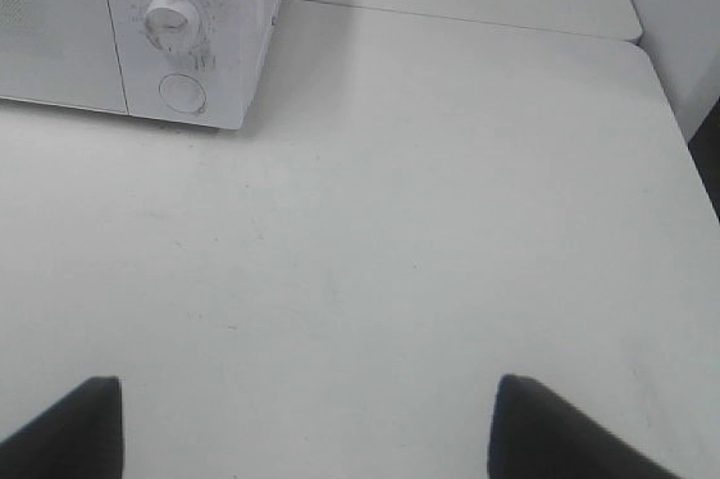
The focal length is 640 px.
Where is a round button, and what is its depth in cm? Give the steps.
Pixel: (183, 94)
Edge pixels: (160, 94), (205, 94)
Size in the image = 205 - 160 = 45 px
Actual size: about 3.5 cm
Distance from the camera = focal length * actual size / size in the image = 640 * 3.5 / 45 = 49.8 cm
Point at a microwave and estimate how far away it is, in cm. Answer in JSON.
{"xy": [165, 46], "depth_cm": 44.5}
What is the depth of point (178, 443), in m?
0.37
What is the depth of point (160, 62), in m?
0.47
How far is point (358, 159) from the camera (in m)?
0.53
